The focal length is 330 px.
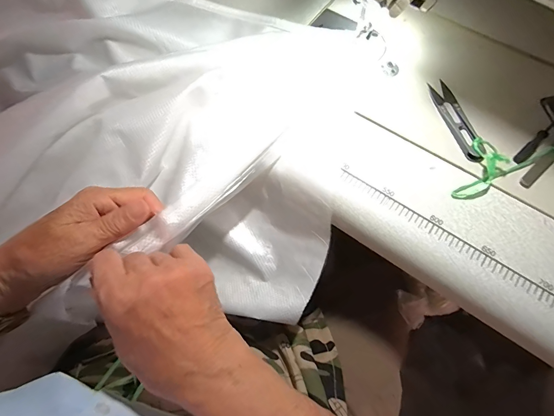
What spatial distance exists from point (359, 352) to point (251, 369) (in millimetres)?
251

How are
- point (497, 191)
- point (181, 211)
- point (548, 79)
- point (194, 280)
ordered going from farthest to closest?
point (548, 79)
point (497, 191)
point (181, 211)
point (194, 280)

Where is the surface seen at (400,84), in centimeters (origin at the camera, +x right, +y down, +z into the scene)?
(13.6, -13.5, 36.6)

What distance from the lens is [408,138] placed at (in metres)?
0.341

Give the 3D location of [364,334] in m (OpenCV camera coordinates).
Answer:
(0.118, 0.171, 0.452)

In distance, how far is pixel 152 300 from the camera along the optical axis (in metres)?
0.215

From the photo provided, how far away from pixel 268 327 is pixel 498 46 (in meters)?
0.433

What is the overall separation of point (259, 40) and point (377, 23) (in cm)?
14.5

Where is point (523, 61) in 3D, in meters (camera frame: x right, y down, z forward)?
(0.277, -0.164, 0.374)

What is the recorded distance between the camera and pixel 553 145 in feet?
1.065

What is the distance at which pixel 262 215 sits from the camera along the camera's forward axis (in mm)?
391

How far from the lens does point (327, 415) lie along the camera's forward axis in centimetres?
24.6

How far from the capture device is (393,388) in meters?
0.411

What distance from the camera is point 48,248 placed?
9.22 inches

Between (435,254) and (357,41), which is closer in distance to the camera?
(435,254)

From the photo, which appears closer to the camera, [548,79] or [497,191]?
[497,191]

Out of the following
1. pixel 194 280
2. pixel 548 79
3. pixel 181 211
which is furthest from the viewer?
pixel 548 79

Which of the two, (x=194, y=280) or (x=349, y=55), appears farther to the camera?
(x=349, y=55)

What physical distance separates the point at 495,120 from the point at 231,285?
333 mm

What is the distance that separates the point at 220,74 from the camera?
31.4 cm

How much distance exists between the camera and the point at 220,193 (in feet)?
0.967

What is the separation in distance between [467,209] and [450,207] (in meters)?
0.016

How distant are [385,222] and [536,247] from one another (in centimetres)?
13.0
